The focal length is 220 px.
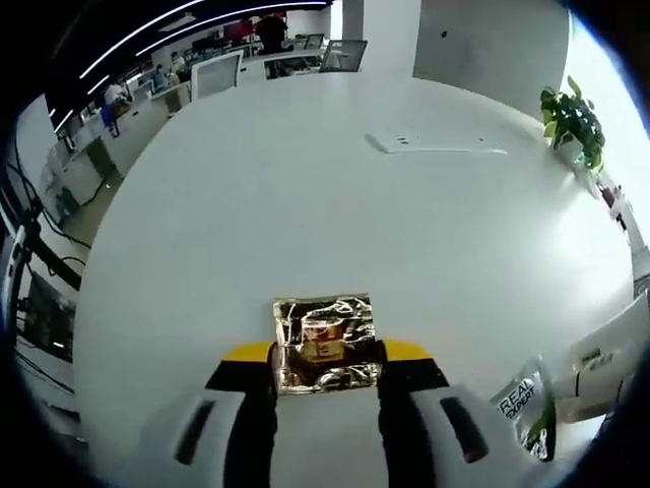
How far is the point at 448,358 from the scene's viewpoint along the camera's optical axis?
0.361ft

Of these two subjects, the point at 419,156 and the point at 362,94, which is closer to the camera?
the point at 419,156

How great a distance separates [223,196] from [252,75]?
75.31 inches

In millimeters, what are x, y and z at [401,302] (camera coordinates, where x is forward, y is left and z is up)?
(135, -49, -39)

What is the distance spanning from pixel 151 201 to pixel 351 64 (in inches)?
73.44

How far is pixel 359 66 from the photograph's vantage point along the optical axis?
50.99 inches

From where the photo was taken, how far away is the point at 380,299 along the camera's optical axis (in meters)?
0.137

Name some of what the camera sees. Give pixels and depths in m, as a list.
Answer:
- crinkled silver-and-gold foil sachet (325, 344): 0.111 m

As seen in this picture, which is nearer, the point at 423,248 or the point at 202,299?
the point at 202,299

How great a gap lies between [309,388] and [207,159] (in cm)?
29.6

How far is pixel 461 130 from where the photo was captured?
0.309 metres

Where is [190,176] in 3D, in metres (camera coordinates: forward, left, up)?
(0.228, 0.182, 0.089)

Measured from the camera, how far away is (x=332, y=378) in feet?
0.339

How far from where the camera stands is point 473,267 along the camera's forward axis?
148mm

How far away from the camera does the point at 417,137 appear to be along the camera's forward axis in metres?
0.269

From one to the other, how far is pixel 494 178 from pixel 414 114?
0.202 m

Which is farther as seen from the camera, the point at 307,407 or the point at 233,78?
the point at 233,78

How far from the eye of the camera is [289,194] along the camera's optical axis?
0.196 m
